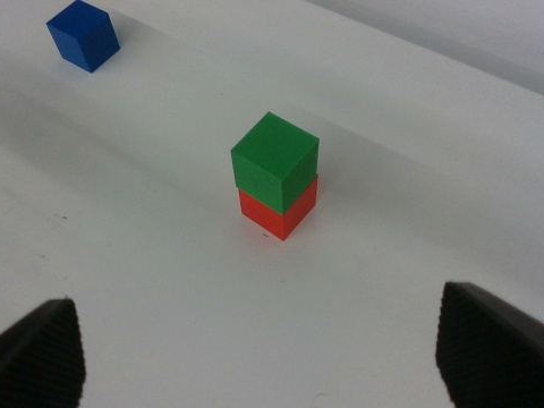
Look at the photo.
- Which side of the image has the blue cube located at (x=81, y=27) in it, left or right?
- left
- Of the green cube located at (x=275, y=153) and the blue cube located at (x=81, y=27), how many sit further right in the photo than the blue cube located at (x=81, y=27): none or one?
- one
